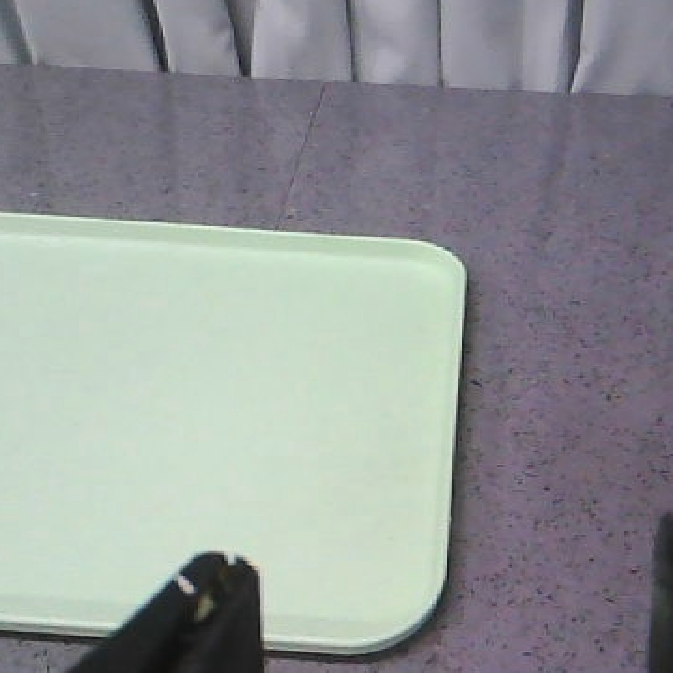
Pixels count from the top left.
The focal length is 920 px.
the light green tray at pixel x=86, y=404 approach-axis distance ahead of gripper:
28.8 centimeters
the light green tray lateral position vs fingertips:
16.2 centimeters to the left
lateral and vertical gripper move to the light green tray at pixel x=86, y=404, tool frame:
16.2 centimeters to the left and 9.6 centimeters down
